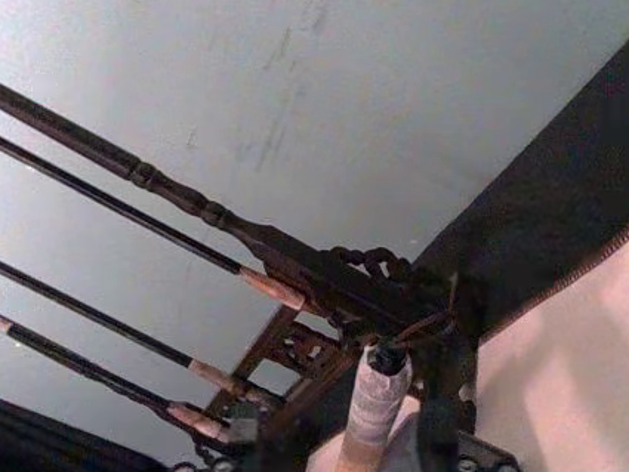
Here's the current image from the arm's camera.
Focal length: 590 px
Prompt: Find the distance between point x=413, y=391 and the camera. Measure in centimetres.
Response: 29.3 centimetres

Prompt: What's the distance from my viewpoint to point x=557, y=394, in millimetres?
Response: 239 millimetres

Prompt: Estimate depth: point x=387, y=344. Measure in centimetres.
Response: 15.4 centimetres

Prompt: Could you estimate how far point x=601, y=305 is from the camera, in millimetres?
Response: 237 millimetres

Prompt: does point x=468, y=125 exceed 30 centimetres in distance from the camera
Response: Yep

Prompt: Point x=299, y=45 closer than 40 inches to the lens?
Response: Yep

